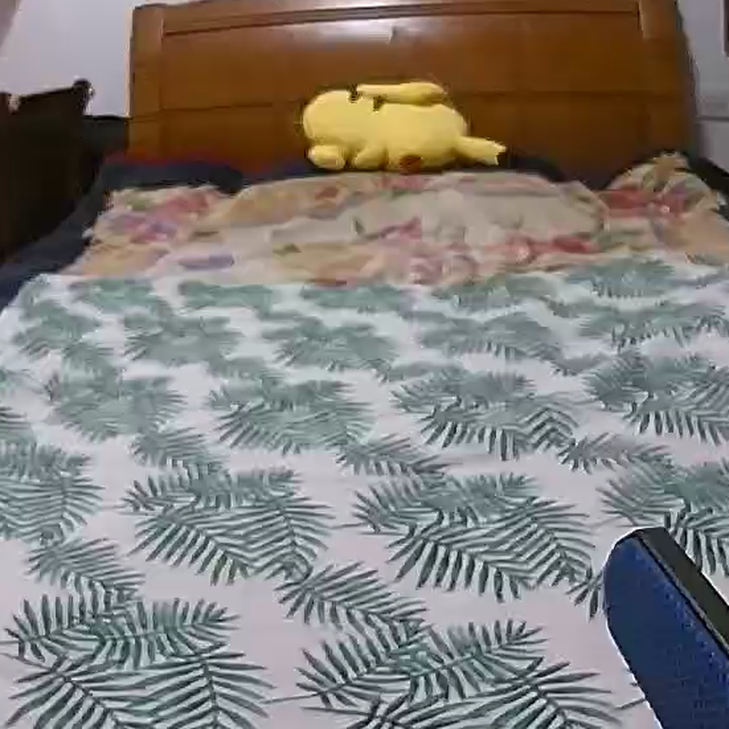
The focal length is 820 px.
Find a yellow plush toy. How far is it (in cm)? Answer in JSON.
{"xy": [408, 123], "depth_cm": 184.3}
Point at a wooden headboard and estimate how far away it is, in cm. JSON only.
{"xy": [576, 70], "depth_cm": 189.8}
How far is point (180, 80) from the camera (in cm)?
213.3
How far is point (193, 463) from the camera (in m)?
0.77
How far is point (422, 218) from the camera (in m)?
1.60
